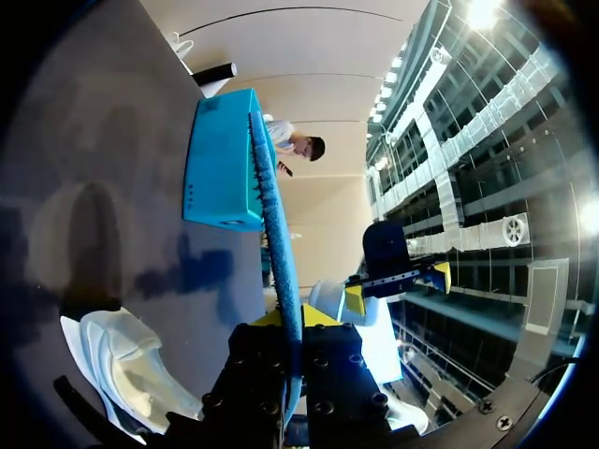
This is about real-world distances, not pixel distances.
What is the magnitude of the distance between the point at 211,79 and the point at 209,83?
0.07m

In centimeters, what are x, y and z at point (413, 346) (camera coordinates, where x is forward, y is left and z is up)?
(436.6, -342.0, -349.0)

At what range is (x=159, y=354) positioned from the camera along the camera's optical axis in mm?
211

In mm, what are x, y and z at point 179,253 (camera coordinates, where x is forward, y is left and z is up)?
(327, 225, -48)

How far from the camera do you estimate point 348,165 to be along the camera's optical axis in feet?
8.65

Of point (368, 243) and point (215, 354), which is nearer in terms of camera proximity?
point (368, 243)

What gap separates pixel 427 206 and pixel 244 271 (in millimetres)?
5373

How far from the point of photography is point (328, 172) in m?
2.75

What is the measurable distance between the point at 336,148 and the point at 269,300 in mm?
2133

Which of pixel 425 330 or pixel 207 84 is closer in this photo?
pixel 207 84

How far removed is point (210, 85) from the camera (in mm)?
1145

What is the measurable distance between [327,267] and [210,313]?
2.05 m

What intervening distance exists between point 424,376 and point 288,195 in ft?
19.09

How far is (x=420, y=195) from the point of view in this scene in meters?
4.80

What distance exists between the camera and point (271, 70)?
1370mm

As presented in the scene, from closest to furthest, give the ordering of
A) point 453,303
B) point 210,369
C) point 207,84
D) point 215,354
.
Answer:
point 210,369, point 215,354, point 207,84, point 453,303

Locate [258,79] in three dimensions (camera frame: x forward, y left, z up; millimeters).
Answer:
(1475, 373, 1426)

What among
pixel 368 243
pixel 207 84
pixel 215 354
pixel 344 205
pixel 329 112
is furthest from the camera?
pixel 344 205

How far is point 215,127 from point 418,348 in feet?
21.29

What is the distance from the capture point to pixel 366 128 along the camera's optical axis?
2197mm

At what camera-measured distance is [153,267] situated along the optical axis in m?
0.25

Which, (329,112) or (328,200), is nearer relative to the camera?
(329,112)

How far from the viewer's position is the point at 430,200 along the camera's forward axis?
171.33 inches
